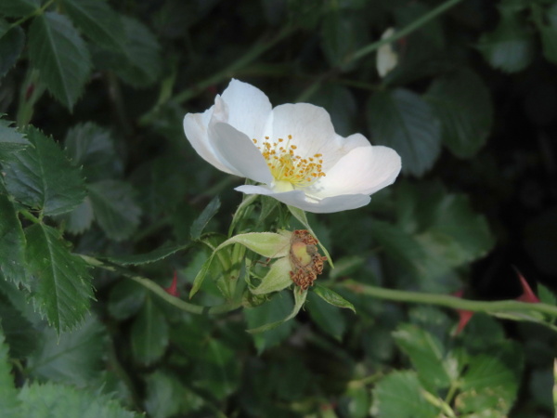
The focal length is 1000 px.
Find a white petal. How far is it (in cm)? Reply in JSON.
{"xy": [310, 202], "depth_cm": 21.4}
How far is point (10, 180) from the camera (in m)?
0.228
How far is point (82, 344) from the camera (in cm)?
26.5
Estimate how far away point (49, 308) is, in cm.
21.7
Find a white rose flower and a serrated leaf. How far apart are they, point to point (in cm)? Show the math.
White rose flower: pixel (290, 151), depth ≈ 24.7 cm
Serrated leaf: pixel (58, 278), depth ≈ 22.0 cm
Difference in the image plane ≈ 5.9 cm
Depth difference = 24.7 − 22.0 = 2.7 cm
Straight-line distance = √(difference in the image plane² + depth difference²) = √(5.9² + 2.7²) = 6.5 cm
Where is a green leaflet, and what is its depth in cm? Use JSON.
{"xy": [59, 57], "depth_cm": 25.5}
